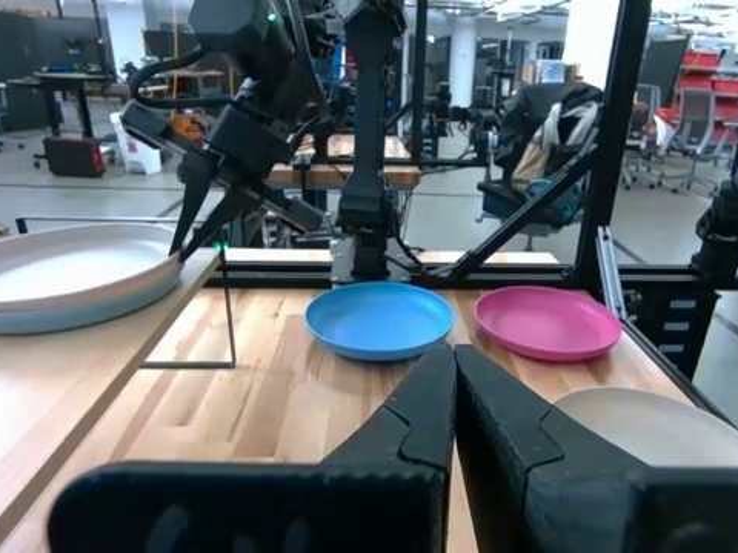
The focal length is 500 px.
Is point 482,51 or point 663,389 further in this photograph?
point 482,51

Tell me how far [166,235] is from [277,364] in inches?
8.16

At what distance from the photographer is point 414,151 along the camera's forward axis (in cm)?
186.9

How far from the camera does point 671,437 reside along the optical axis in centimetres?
47.5

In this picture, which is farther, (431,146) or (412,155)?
(431,146)

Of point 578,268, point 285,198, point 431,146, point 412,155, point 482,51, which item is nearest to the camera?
point 285,198

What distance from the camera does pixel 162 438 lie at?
0.492 m

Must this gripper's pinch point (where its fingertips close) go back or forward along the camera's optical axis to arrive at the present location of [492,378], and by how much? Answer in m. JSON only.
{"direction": "back", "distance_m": 0.024}

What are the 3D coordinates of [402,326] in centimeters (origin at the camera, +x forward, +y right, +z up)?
(67.7, 4.6, -6.8)

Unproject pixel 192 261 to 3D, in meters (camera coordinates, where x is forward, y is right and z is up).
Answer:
(0.510, -0.173, 0.014)

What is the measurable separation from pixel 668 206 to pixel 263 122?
477.2 cm

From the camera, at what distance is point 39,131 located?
5.437 metres

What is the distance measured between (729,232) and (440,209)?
114.00 inches

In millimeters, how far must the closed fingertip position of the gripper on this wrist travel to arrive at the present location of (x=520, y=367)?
525

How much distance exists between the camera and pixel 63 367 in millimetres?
337

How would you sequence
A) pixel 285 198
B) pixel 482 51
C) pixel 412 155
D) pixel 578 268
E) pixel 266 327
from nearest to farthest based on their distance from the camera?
pixel 285 198, pixel 266 327, pixel 578 268, pixel 412 155, pixel 482 51

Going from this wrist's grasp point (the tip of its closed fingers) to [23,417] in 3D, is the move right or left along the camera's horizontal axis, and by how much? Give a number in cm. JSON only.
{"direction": "left", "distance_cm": 21.2}

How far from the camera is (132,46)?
16.447 ft

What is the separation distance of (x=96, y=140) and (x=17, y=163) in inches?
45.69

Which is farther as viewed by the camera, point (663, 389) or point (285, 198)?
point (663, 389)

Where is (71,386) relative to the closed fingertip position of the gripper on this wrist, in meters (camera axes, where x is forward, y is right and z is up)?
(0.211, -0.201, -0.047)

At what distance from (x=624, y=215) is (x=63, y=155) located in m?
4.849

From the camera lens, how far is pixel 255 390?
562mm

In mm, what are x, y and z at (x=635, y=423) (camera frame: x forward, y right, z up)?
(497, 281, -154)

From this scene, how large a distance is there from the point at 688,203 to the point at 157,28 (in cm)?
533.4

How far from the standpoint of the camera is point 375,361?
0.612 metres

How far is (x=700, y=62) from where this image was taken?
4.889m
